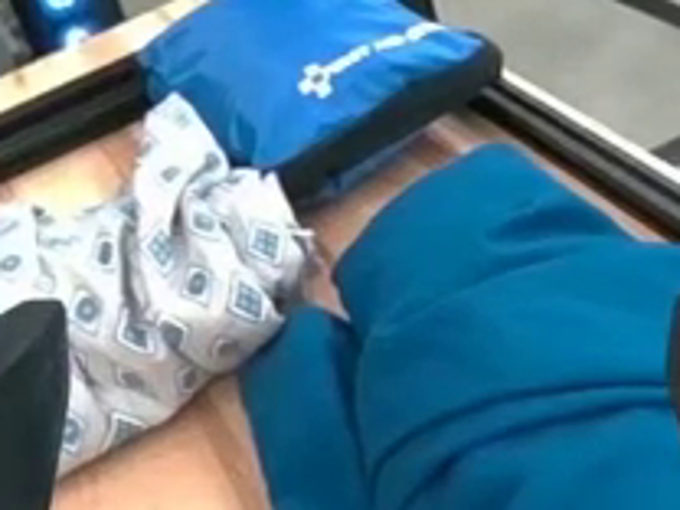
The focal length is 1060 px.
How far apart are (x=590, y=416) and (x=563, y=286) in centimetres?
6.7

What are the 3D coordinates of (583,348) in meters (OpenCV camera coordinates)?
(0.084, 0.032, 0.378)

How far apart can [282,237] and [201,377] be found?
77 mm

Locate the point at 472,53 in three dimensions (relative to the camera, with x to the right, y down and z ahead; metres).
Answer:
(0.075, -0.115, 0.603)

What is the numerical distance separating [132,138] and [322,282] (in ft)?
0.841

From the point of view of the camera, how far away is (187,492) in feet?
1.585

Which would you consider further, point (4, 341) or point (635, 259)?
point (635, 259)

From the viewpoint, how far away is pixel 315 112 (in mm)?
585

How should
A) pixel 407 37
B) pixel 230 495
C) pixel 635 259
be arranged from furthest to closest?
pixel 407 37, pixel 230 495, pixel 635 259

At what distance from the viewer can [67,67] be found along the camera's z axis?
85.1cm

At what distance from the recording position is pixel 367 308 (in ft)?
1.518

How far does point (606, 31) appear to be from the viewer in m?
2.473

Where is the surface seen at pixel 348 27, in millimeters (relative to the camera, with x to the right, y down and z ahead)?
(4, -135, 624)

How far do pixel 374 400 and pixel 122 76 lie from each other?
0.474 meters

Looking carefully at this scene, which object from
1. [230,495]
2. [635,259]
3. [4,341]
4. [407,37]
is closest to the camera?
[4,341]

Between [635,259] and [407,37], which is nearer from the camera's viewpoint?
[635,259]

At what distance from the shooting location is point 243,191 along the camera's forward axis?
0.515m

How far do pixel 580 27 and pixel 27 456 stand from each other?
8.388 feet

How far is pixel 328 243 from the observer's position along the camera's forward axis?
0.598 meters

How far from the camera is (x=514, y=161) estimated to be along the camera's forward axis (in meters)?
0.494

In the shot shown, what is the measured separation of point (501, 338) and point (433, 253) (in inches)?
2.95

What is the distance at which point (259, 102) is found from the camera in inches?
23.68

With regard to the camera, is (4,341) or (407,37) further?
(407,37)
